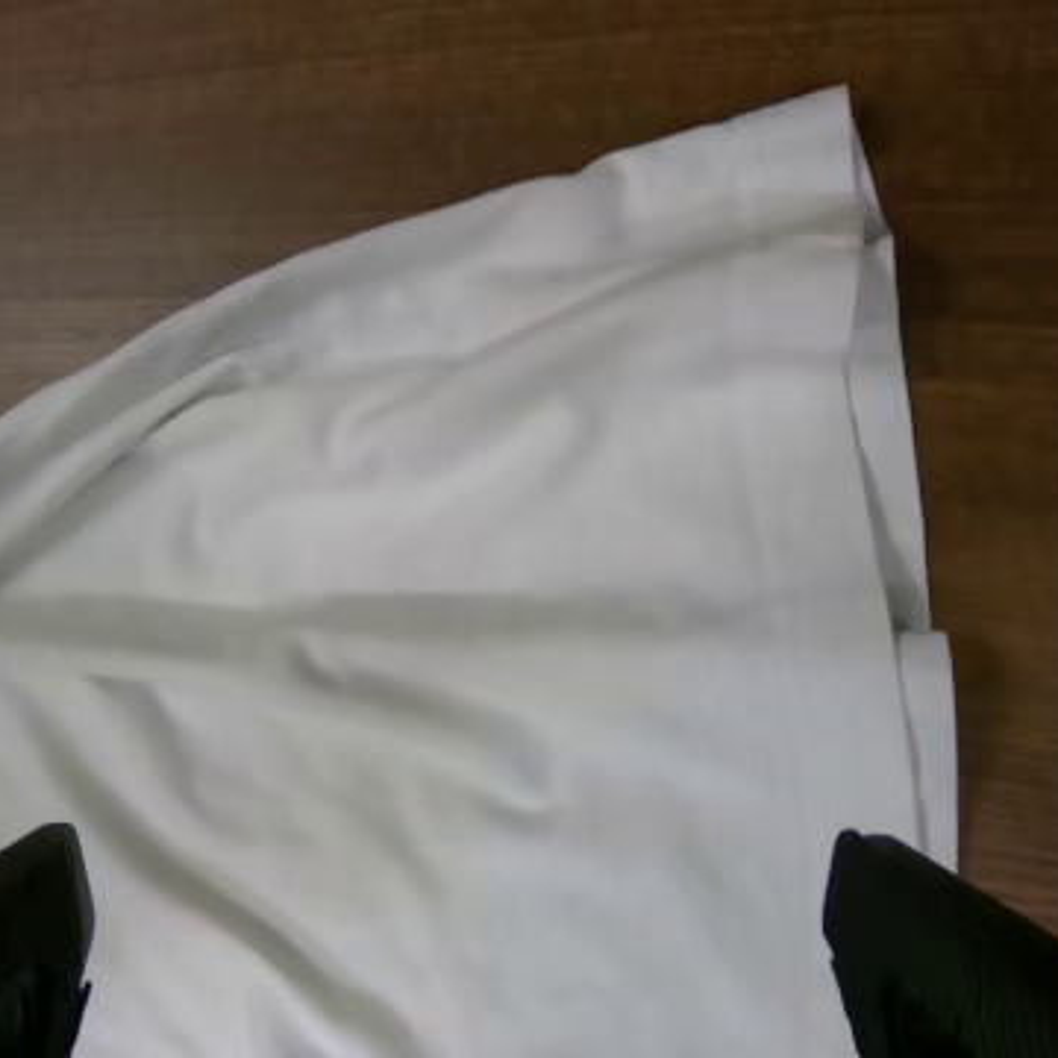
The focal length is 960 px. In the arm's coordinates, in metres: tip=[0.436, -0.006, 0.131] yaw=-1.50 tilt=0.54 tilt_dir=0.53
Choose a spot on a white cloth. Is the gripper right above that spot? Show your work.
White cloth: at (401, 603)
Where the gripper would land: (630, 699)
Gap right in the image ≈ -0.060 m
Gap up in the image ≈ 0.022 m
Image right, in the arm's axes = (cos(yaw), sin(yaw)) = (cos(-1.50), sin(-1.50)) = (0.071, -0.997)
Image up, in the arm's axes = (-sin(yaw), cos(yaw)) = (0.997, 0.071)
Move = gap right * image right + gap up * image up = -0.060 * (0.071, -0.997) + 0.022 * (0.997, 0.071) = (0.018, 0.061) m
New position = tip + move = (0.436, -0.006) + (0.018, 0.061) = (0.454, 0.055) m
Distance to move = sqrt(0.018^2 + 0.061^2) = 0.064 m
Lined up (within 0.02 m)? 0.064 >= 0.02, so no
